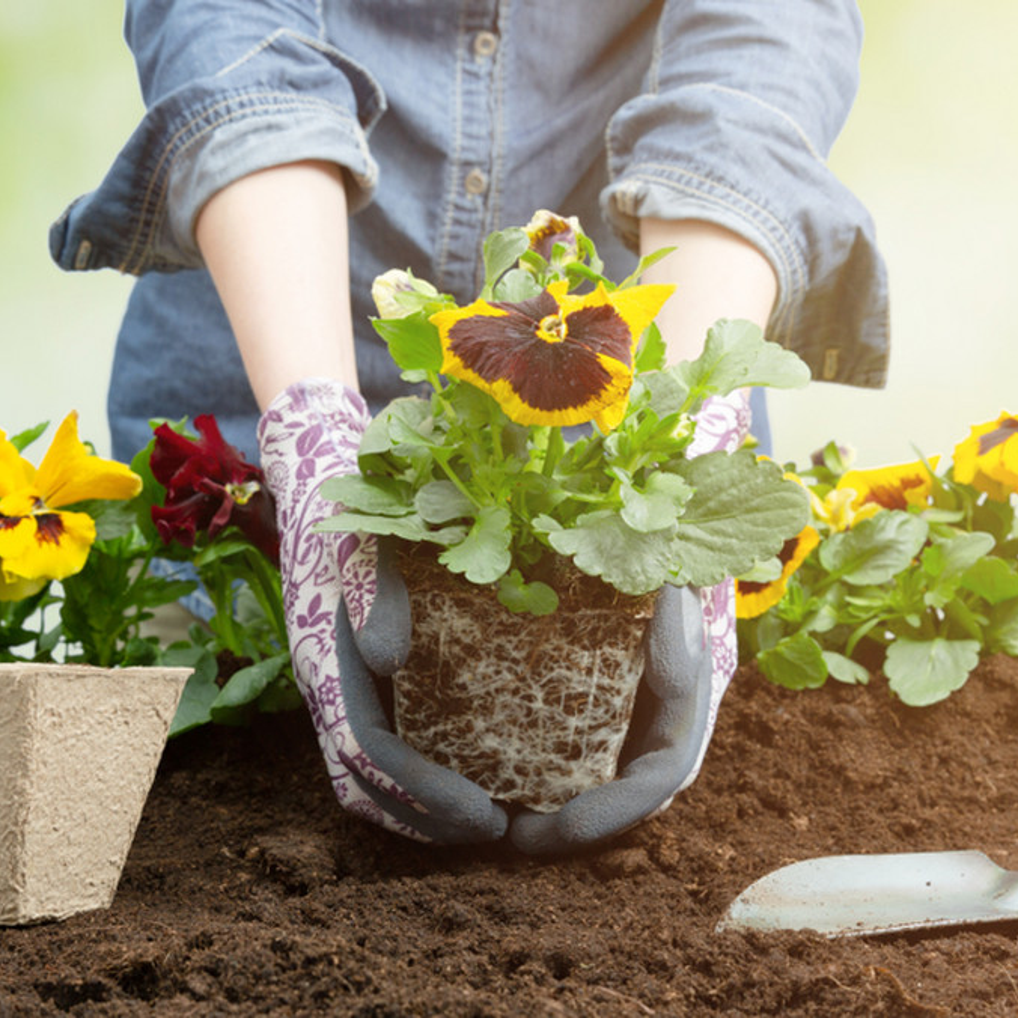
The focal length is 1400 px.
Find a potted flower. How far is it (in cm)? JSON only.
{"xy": [550, 502], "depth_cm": 47.5}
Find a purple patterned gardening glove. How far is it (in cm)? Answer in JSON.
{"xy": [342, 610], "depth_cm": 51.5}
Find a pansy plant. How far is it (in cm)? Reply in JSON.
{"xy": [64, 554], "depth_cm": 57.9}
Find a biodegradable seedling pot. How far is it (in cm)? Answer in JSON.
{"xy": [15, 780], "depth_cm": 41.9}
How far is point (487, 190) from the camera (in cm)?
83.9
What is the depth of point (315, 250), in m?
0.63
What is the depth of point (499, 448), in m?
0.48
